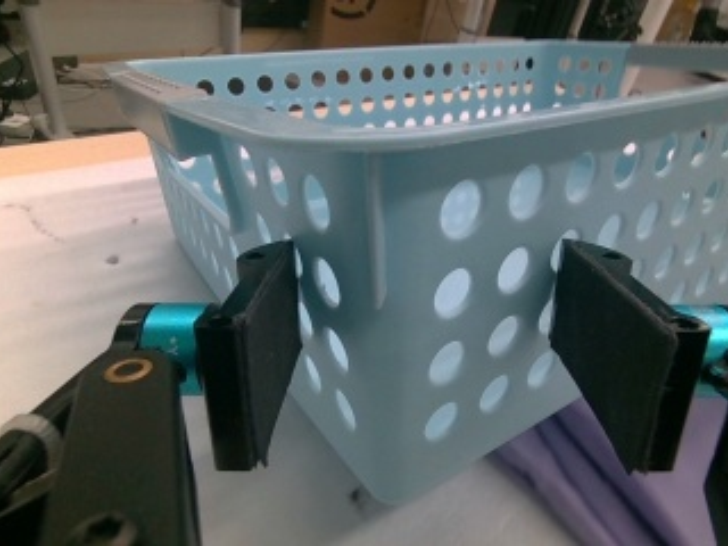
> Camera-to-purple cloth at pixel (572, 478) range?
approx. 0.172 m
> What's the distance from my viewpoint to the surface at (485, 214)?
approx. 0.087 m
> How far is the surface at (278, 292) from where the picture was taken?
approx. 0.085 m
